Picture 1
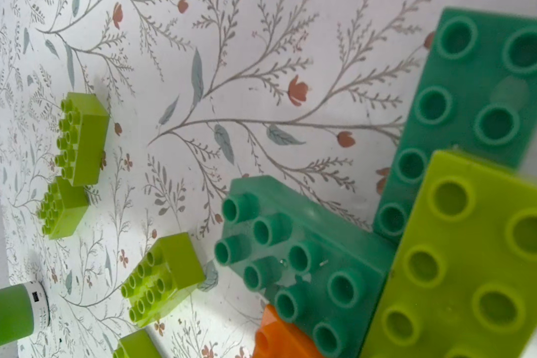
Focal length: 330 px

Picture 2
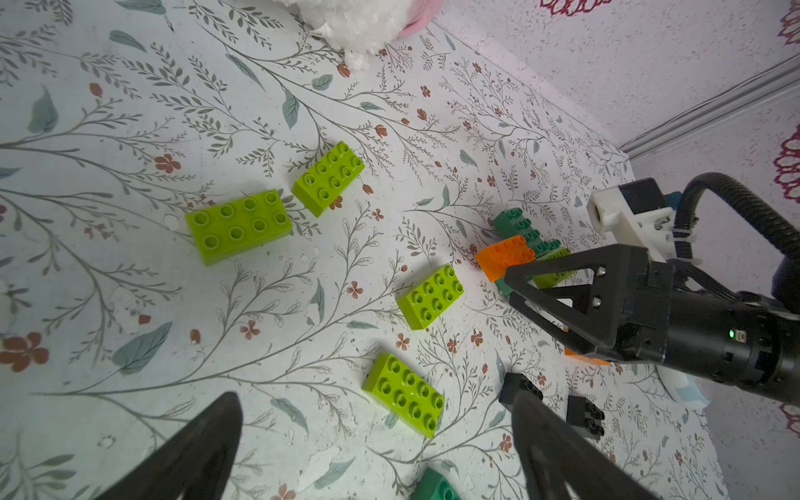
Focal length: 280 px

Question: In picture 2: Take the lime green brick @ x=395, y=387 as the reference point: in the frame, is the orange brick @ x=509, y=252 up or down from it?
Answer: up

